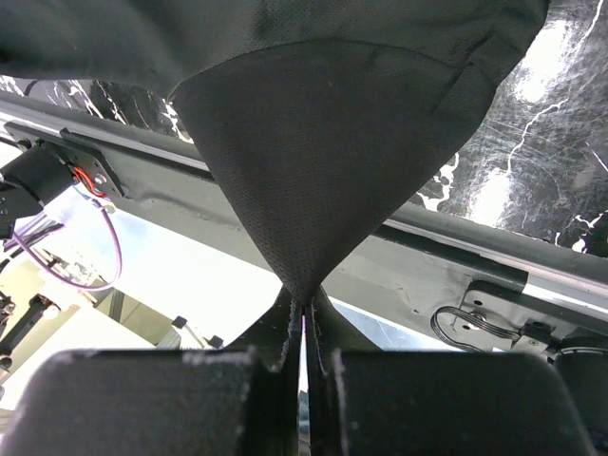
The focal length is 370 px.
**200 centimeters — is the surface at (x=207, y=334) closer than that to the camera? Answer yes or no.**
yes

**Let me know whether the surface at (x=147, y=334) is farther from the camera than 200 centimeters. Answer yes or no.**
yes

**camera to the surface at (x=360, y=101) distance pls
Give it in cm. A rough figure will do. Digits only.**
17

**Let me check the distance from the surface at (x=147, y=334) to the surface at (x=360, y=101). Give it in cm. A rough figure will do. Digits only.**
317

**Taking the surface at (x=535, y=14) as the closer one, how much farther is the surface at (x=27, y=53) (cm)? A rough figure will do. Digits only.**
18

